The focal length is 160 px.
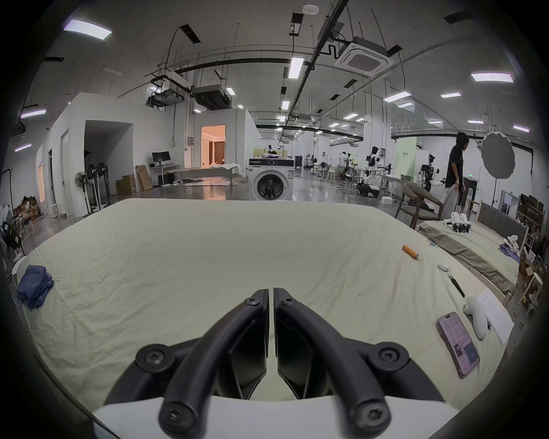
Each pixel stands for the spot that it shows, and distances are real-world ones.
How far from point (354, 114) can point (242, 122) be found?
208.49 inches

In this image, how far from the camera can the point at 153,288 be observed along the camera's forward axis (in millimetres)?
283

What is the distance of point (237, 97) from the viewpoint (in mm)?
7201

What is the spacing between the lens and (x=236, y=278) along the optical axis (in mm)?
354

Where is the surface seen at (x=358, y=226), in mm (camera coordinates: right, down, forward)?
(381, 31, 675)

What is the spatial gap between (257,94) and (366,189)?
7532 mm

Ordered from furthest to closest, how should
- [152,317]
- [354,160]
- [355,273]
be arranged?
[354,160], [355,273], [152,317]

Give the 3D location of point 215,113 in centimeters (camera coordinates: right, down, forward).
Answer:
(-253.6, -457.6, 571.5)

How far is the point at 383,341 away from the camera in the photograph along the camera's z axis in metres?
0.189

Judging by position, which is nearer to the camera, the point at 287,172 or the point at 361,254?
the point at 361,254

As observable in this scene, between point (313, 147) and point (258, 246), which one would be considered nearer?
point (258, 246)

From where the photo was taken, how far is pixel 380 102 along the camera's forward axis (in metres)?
4.886

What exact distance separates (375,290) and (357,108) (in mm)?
9470

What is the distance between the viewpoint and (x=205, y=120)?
5.772 meters

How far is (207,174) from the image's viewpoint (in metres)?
1.924

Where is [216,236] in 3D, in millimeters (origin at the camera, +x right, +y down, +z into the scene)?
(-206, 58, 547)

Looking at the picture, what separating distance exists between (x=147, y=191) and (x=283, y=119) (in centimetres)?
703.7

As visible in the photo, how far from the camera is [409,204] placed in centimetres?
312.0

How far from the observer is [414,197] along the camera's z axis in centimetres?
143.6

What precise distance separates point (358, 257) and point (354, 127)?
360.63 inches

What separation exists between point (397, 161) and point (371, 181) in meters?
1.371

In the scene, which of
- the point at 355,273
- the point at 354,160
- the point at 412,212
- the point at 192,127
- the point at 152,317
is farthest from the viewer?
the point at 354,160

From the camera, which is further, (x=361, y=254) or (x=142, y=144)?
(x=142, y=144)
